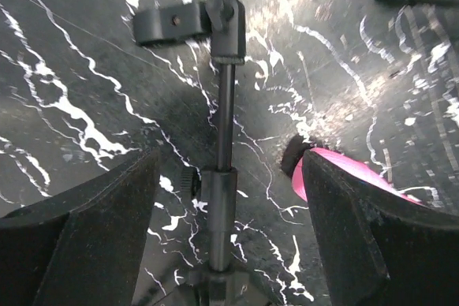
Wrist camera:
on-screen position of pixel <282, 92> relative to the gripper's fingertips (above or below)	Above.
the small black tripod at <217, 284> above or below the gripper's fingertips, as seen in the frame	Below.
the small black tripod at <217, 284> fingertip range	0.102 m.
